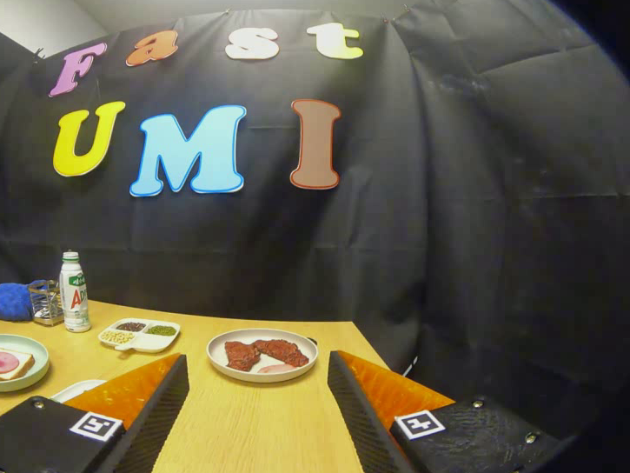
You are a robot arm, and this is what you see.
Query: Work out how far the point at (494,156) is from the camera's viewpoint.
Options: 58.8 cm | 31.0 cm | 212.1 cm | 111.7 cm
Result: 58.8 cm
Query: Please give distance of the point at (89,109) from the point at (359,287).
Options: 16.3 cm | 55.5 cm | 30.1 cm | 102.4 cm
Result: 102.4 cm
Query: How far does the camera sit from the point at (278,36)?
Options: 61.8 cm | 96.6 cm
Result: 61.8 cm
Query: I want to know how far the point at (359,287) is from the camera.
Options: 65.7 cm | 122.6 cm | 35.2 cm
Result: 65.7 cm
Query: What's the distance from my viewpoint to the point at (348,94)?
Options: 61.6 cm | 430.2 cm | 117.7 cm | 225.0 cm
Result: 61.6 cm
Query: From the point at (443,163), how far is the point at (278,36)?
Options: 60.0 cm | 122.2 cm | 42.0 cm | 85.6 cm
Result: 60.0 cm
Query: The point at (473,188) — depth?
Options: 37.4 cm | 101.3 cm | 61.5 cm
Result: 61.5 cm
